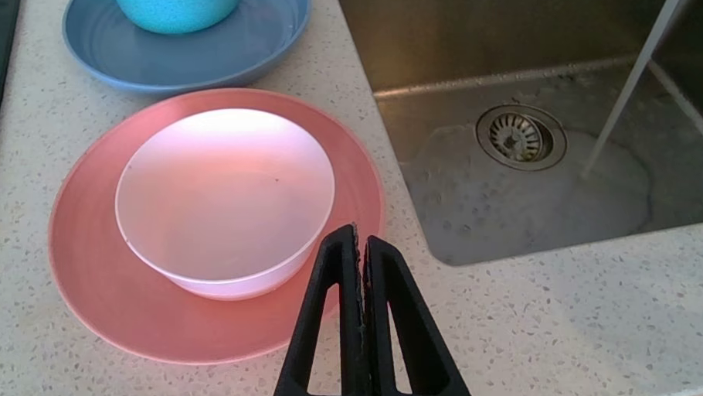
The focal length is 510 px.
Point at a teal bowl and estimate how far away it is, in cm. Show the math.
Location: (172, 8)
Edge pixels: (120, 8), (235, 8)
Apparent size = 235 - 120 = 115 px
Physical size ≈ 9.1 cm
Distance from the camera = focal length * physical size / apparent size = 510 * 9.1 / 115 = 40.4 cm
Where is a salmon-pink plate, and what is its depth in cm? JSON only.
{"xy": [176, 327], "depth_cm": 28.4}
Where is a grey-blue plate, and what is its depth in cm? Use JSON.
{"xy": [221, 56], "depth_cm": 40.6}
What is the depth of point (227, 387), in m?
0.289
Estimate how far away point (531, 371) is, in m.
0.287
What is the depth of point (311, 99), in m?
0.390
